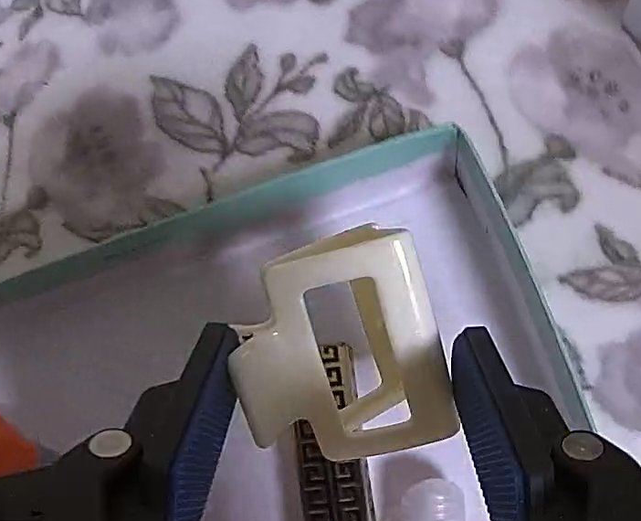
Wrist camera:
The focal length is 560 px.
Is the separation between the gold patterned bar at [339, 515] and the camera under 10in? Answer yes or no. yes
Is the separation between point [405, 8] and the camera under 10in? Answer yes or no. yes
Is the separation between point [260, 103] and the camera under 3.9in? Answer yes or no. no
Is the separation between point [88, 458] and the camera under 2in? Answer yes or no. no
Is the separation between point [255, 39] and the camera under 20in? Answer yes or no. yes
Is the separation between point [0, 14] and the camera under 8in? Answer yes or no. no
